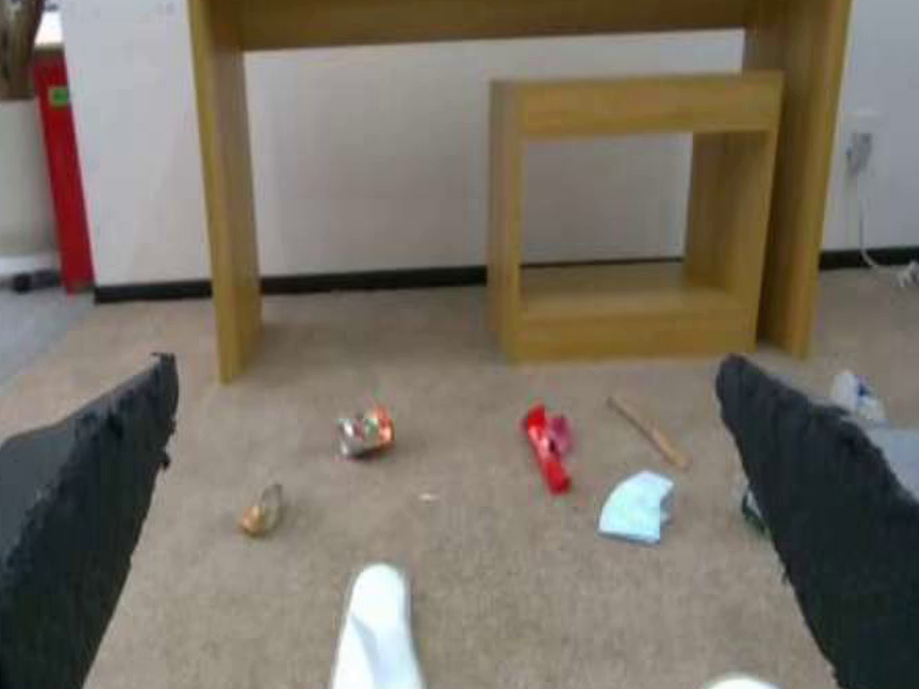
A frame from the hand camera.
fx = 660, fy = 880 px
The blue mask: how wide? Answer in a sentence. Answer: The span of the blue mask from edge to edge is 9.0 cm.
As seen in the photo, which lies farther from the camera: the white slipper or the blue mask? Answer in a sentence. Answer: Seen from the camera, of the white slipper and the blue mask the further one is the blue mask.
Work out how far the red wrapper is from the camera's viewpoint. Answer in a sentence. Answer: The z-distance from the camera to the red wrapper is 115.7 cm.
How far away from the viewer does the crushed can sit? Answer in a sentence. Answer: The range from the camera to the crushed can is 120.1 cm.
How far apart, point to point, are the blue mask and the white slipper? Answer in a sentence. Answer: The segment joining the blue mask and the white slipper has a length of 47.7 cm.
